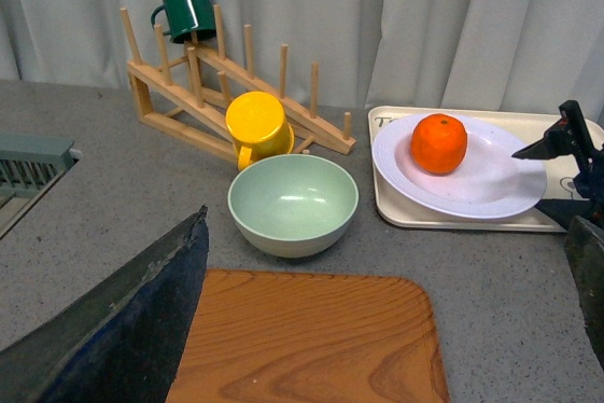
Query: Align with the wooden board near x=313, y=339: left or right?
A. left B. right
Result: A.
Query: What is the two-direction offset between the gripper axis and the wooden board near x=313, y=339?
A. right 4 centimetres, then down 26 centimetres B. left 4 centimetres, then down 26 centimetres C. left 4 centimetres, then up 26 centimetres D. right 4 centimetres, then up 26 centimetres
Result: B.
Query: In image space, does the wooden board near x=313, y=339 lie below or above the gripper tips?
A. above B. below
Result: B.
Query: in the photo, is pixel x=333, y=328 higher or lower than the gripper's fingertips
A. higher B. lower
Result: B.
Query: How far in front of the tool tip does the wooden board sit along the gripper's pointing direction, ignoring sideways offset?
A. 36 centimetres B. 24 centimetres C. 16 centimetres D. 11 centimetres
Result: C.
